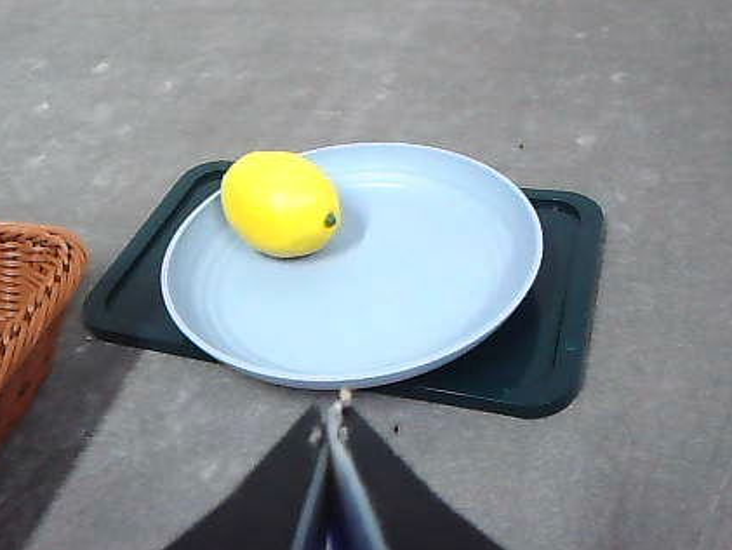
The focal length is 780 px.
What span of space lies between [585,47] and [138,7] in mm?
423

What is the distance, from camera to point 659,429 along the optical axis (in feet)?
1.13

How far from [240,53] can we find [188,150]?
0.483 ft

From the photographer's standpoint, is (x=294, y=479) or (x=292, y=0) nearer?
(x=294, y=479)

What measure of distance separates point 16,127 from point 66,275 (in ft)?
0.96

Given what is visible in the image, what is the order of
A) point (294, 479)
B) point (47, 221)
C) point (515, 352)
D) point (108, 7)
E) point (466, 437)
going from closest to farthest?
point (294, 479) < point (466, 437) < point (515, 352) < point (47, 221) < point (108, 7)

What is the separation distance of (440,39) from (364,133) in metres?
0.14

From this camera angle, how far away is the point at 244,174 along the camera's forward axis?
1.369 ft

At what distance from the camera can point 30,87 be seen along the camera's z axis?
64.8 centimetres

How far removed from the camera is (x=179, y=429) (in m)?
0.37

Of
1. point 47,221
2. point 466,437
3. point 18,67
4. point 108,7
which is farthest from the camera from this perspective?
point 108,7

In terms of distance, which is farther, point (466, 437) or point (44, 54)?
point (44, 54)

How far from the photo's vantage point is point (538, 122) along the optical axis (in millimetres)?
532

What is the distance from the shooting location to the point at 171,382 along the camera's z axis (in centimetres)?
39.2

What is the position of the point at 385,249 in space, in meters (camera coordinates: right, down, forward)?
(0.011, -0.014, 0.435)

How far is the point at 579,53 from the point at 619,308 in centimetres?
27.0

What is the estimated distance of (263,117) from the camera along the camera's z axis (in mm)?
574

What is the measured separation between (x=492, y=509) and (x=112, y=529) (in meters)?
0.16

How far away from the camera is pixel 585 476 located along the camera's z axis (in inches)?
13.05

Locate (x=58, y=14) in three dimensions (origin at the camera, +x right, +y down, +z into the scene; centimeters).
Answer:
(-30.2, -25.5, 75.9)

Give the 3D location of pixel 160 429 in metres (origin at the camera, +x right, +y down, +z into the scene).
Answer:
(-0.098, 0.073, 0.370)

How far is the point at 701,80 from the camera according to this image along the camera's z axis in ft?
1.80

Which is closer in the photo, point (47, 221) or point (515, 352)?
point (515, 352)
